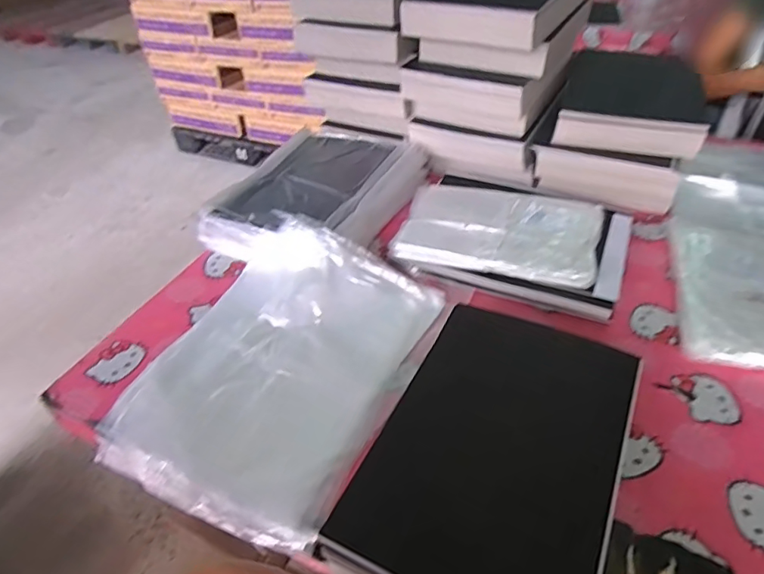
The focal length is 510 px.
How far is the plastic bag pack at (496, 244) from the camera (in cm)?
91.8
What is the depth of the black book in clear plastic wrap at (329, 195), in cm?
101.7
